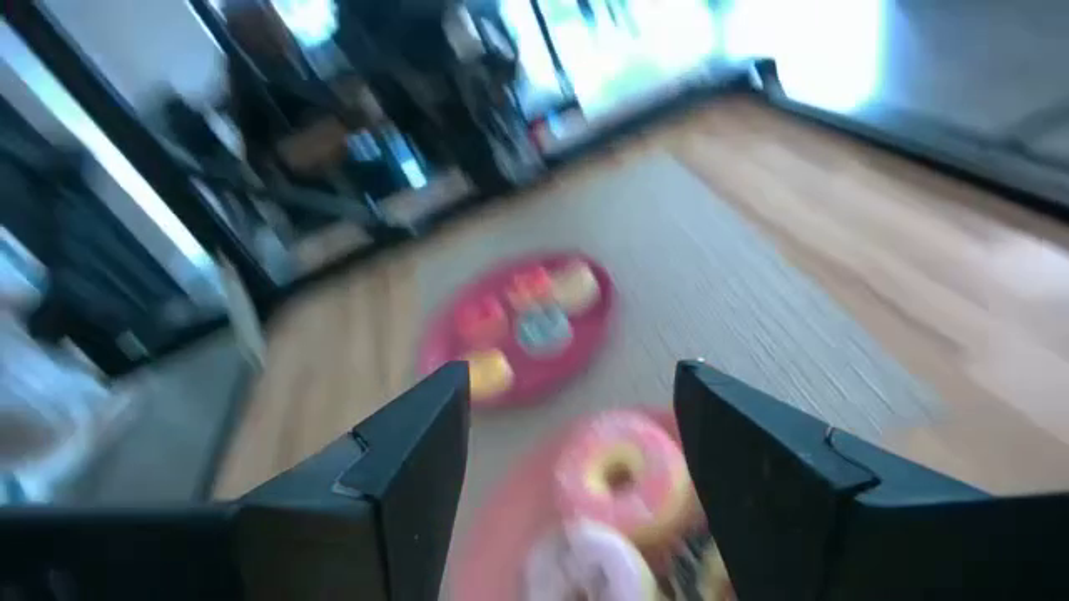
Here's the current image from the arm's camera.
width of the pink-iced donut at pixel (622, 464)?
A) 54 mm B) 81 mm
B
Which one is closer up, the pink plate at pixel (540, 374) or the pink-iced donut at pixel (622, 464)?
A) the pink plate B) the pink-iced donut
B
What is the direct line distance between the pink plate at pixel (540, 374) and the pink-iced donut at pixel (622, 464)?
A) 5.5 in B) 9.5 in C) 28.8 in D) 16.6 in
A
